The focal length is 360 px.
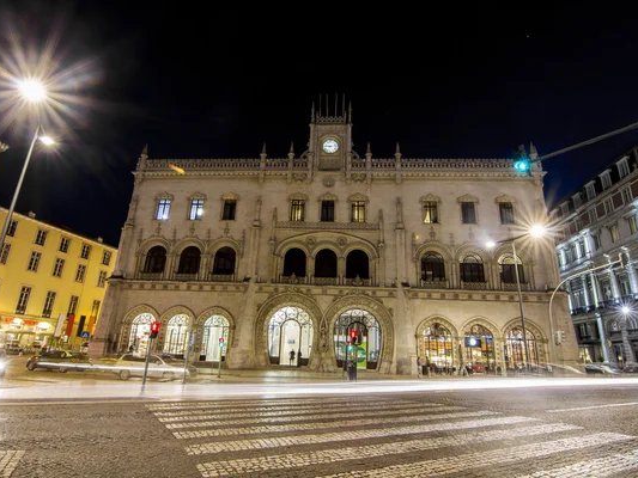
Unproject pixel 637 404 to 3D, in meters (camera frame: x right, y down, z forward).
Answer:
(10.24, 5.33, 11.92)

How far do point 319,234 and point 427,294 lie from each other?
1014cm

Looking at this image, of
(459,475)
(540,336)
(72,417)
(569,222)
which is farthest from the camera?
(569,222)

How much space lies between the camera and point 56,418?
25.5 feet

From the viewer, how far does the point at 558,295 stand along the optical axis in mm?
28335

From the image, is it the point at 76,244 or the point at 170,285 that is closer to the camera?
the point at 170,285

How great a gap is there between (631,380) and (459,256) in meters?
12.9

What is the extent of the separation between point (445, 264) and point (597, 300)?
30428 millimetres

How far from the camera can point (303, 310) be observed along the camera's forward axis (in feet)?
95.8

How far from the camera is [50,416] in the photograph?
8.02 meters

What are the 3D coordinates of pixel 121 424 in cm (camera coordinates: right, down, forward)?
(-413, 388, 747)

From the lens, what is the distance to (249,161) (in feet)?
110

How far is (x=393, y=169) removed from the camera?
32.7 meters

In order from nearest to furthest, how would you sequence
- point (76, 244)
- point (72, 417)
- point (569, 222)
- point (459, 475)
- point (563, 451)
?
1. point (459, 475)
2. point (563, 451)
3. point (72, 417)
4. point (76, 244)
5. point (569, 222)

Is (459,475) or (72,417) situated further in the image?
(72,417)

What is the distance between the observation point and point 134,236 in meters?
31.7

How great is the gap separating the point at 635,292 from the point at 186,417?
1935 inches

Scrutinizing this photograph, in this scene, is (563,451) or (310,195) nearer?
(563,451)

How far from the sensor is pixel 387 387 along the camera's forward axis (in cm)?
1767

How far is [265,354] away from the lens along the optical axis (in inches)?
1108

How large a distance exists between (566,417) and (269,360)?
2251 cm

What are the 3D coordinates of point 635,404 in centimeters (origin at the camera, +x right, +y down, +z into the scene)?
(1013, 532, 1189)

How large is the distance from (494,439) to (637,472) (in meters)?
2.15
